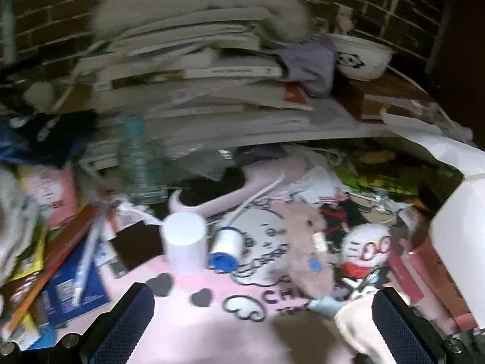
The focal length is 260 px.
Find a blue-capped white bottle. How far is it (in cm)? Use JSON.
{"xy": [225, 250], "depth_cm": 23.9}
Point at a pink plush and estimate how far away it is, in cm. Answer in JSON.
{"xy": [310, 250], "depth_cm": 25.0}
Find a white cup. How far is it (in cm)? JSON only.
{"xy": [183, 242], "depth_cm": 21.0}
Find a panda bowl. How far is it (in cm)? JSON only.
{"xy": [363, 57], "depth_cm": 31.5}
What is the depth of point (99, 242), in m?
0.246
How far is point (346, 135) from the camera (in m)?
0.337
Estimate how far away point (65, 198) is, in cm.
23.6
